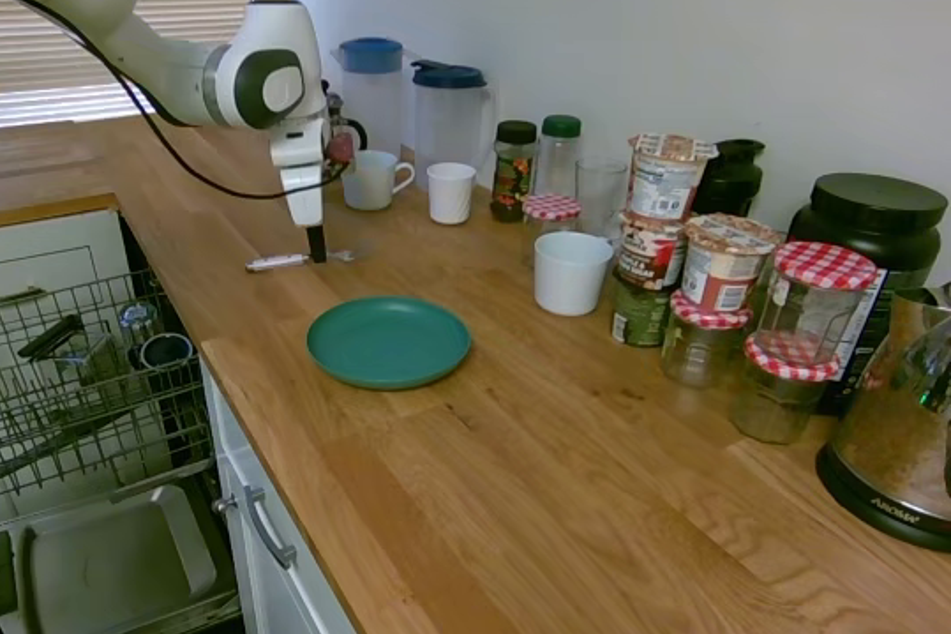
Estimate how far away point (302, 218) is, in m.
0.873
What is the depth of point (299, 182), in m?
0.851
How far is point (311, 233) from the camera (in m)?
0.978
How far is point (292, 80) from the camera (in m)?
0.790
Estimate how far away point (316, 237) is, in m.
0.983
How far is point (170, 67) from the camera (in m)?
0.788
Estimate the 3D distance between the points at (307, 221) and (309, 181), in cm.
5.3
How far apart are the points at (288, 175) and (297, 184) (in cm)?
1.5
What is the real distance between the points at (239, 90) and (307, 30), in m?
0.136
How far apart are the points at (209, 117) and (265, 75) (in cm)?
9.0
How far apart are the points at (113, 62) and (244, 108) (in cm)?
14.4
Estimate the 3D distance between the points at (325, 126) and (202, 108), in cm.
16.2
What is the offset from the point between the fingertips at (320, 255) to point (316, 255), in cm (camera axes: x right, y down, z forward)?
-0.4, 0.2, -1.1
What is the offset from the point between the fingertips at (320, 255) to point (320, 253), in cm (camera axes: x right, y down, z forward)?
0.1, -0.1, -1.3
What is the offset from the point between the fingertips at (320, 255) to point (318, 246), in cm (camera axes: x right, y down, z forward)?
0.0, -1.0, -2.2
